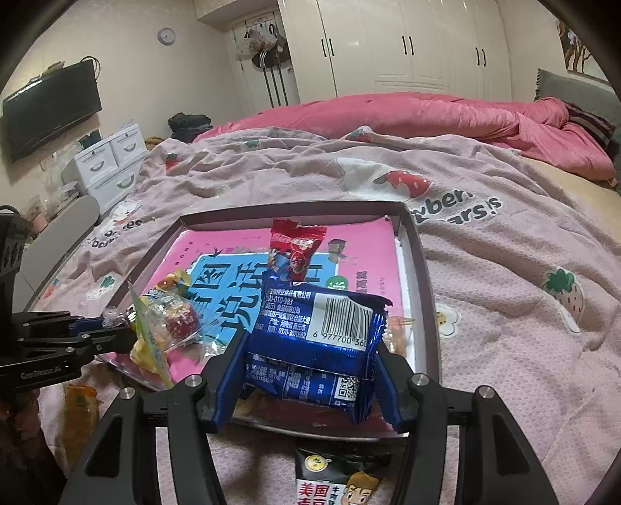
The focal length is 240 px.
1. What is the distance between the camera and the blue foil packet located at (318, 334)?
Roughly 10.1 centimetres.
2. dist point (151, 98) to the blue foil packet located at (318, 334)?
Somewhere around 239.6 centimetres.
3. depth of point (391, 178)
Roughly 29.0 centimetres.
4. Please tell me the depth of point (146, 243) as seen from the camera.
Roughly 30.7 centimetres.
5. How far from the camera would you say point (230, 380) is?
8.1 centimetres from the camera.
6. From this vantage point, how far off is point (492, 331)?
I'd say 14.1 centimetres.
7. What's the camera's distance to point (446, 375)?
Roughly 12.8 centimetres from the viewpoint.
